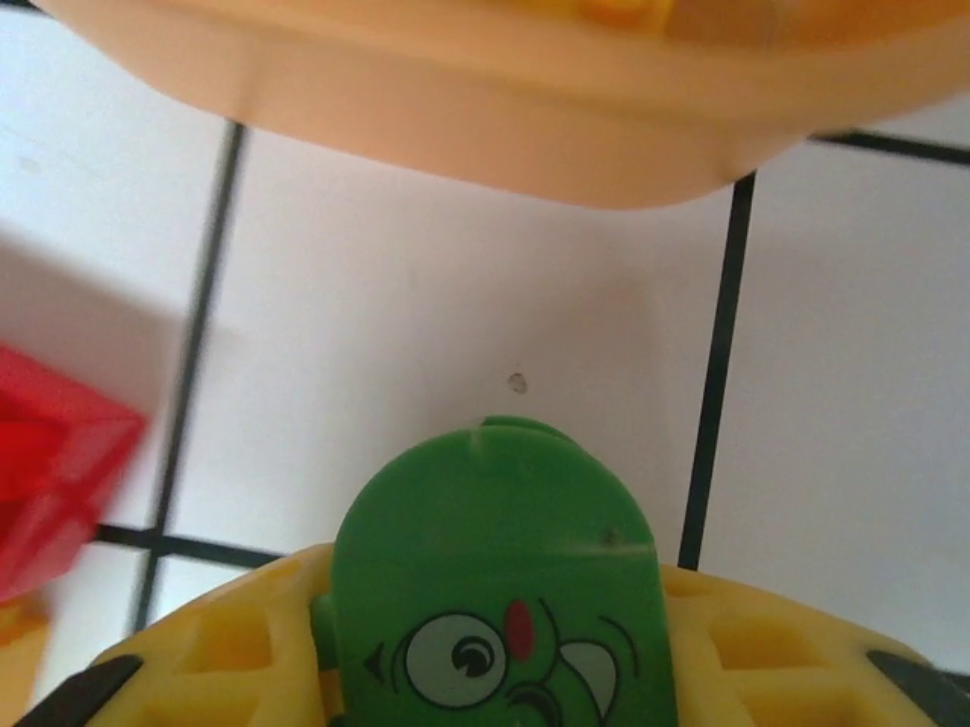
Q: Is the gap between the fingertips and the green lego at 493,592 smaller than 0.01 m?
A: no
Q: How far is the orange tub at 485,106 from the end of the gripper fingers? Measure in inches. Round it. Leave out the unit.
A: 3
